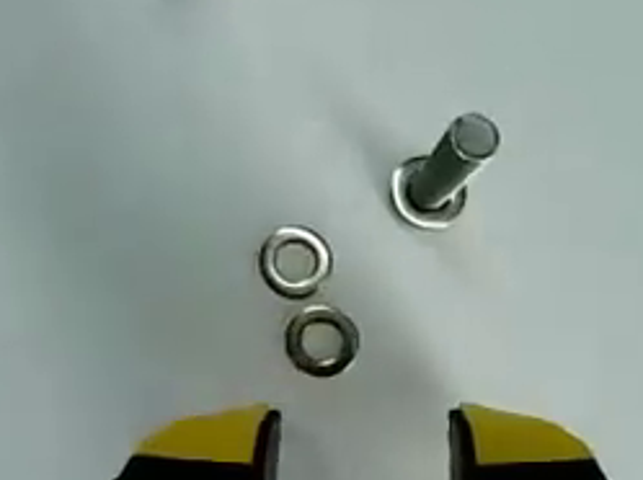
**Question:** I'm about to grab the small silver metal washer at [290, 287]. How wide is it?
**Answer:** Somewhere near 1.8 centimeters.

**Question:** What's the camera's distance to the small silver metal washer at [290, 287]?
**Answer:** Looks like 14.5 centimeters.

